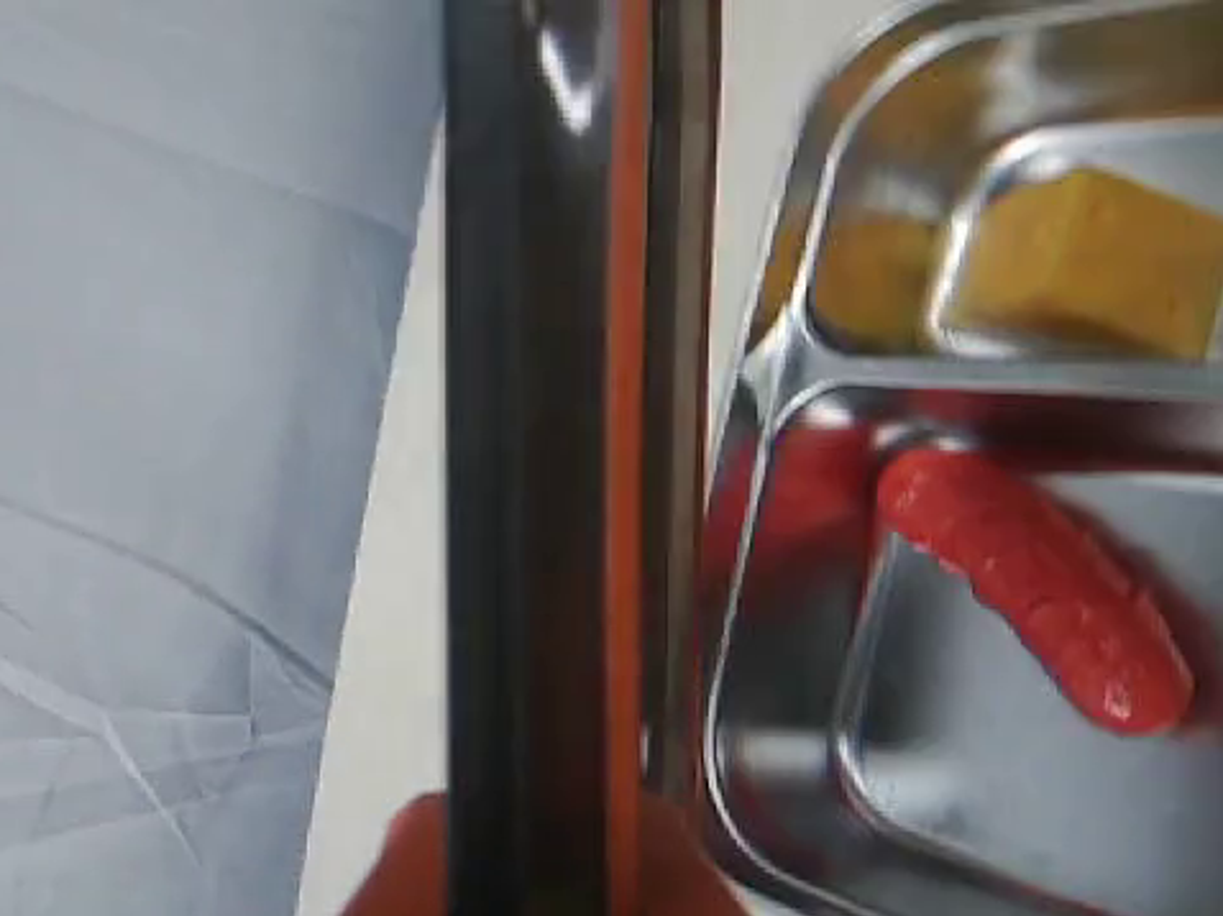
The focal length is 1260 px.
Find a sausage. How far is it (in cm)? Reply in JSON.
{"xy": [994, 525], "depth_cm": 29.4}
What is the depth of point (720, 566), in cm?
31.7
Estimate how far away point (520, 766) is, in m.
0.081
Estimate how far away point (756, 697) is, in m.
0.325
